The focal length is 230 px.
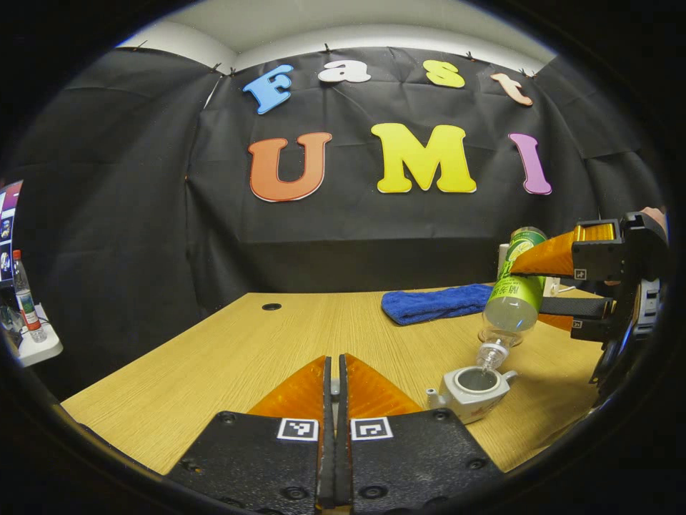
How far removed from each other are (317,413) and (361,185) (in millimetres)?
679

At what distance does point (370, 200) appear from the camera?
66.8 cm

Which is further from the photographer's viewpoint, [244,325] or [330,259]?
[330,259]

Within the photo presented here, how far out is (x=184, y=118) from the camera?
602 mm

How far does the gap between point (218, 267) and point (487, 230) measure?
0.934 meters

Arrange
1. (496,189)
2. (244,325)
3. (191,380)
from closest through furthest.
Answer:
(191,380) → (244,325) → (496,189)

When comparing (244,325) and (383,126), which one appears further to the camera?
(383,126)

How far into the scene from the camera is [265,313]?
1.679 ft

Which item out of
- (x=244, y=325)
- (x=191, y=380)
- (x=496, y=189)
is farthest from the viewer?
(x=496, y=189)

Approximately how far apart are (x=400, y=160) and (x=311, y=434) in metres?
0.749

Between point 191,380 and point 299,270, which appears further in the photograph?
point 299,270

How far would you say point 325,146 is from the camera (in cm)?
67.5

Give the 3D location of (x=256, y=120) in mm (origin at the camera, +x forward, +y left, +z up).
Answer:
(685, 322, 602)

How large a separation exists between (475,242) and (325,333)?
0.553 meters

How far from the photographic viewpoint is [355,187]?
671 mm

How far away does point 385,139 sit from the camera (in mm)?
645

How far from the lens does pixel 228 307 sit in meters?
0.547

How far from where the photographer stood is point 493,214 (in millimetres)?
619

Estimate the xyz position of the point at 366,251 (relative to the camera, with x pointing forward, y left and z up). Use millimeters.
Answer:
(674, -71, 21)

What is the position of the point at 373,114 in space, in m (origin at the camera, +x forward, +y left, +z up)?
(0.643, -0.111, 0.561)

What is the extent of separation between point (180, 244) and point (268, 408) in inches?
32.50

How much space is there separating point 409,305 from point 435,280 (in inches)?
10.71

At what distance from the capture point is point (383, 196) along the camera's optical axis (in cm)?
66.3
